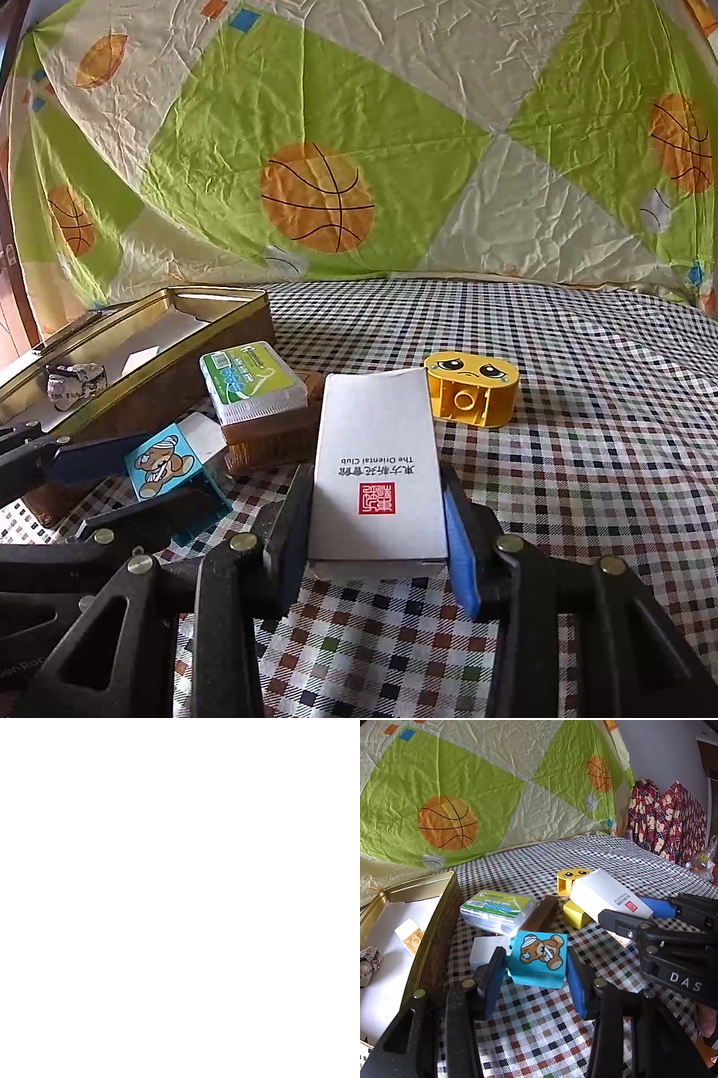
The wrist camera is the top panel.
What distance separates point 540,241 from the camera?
0.406 meters

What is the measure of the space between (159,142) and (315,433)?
52.1cm

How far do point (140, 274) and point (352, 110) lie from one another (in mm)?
448

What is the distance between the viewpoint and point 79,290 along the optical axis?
56.4cm

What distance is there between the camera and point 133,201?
1.566ft

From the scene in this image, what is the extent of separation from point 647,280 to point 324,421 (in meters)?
0.517

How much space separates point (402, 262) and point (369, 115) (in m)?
0.205

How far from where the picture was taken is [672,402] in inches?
7.91

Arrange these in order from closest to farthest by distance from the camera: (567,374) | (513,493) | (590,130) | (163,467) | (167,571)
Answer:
(167,571) < (163,467) < (513,493) < (567,374) < (590,130)

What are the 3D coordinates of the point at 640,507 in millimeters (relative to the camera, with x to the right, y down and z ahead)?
(150, 77, 133)

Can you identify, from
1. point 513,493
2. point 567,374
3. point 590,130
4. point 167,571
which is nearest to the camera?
point 167,571

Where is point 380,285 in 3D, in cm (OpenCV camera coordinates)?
(2.8, -10.2, 48.4)

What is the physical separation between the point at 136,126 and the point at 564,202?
64.3cm

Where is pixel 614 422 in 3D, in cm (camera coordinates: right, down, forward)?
(17.4, 4.1, 19.3)

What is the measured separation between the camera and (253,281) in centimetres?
53.8

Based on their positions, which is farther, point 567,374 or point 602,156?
point 602,156

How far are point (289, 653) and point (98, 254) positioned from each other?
698 millimetres

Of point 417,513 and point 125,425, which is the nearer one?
point 417,513

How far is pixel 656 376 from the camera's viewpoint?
0.235 m

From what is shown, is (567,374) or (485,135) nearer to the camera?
(567,374)

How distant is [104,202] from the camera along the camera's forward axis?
18.58 inches

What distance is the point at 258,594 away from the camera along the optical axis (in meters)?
0.063

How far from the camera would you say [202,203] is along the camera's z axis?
457 mm
